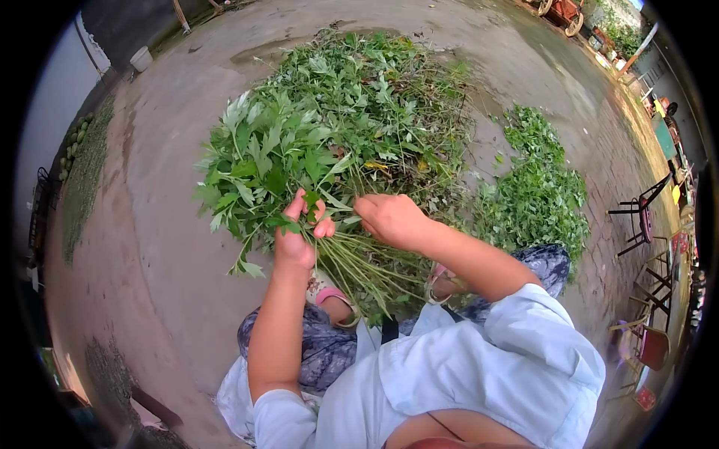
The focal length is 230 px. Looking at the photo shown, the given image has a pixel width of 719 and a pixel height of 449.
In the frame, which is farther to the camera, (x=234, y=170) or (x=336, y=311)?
(x=336, y=311)

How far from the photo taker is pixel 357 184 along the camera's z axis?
0.50m

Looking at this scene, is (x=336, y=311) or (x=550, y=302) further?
(x=336, y=311)

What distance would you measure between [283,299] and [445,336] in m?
0.22

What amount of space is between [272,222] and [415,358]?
0.780 feet

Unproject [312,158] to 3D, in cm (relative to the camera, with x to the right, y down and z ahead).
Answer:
(-6.8, -8.0, 28.8)

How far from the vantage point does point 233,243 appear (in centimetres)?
81.2

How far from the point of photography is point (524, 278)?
0.28 meters

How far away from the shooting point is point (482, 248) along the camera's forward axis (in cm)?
28.4

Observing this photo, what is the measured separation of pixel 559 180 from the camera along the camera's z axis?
0.87m

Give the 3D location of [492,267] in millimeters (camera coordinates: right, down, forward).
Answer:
(172, 64, 268)

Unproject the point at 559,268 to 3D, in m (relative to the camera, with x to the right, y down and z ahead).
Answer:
(0.459, 0.116, 0.384)

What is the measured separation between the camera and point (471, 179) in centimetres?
89.1

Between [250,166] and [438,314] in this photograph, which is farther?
[438,314]

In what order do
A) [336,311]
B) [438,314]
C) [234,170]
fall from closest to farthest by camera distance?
[234,170]
[438,314]
[336,311]

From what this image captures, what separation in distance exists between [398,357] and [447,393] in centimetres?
8.3

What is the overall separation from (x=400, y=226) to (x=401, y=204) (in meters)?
0.03

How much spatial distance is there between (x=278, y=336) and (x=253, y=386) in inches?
4.26

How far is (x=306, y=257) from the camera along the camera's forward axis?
302mm

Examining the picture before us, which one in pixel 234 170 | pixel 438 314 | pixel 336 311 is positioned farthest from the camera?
pixel 336 311

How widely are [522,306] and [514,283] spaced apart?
0.04 meters

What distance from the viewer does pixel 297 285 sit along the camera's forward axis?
0.986 feet

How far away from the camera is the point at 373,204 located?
12.75 inches
